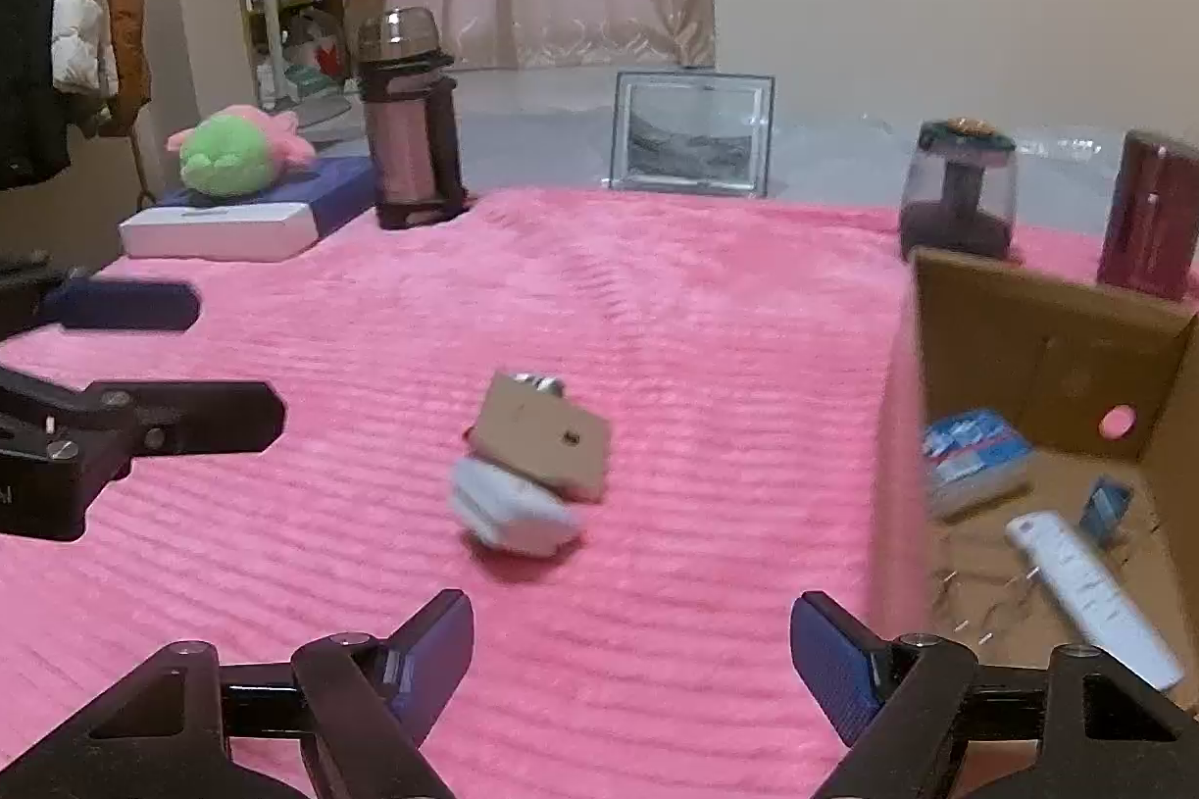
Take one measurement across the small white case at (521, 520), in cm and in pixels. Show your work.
True size ≈ 7.5 cm
Edge pixels: (450, 489), (572, 543)
Size in the image = √((572 − 450)² + (543 − 489)²) = 133 px
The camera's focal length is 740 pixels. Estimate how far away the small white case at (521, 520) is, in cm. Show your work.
Distance from the camera = focal length × true size ÷ size in the image = 740 × 7.5 ÷ 133 = 41.7 cm
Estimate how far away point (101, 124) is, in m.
1.121
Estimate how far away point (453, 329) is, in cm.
64.3
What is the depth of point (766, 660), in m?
0.343
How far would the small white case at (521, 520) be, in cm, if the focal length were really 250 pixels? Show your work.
Distance from the camera = focal length × true size ÷ size in the image = 250 × 7.5 ÷ 133 = 14.1 cm
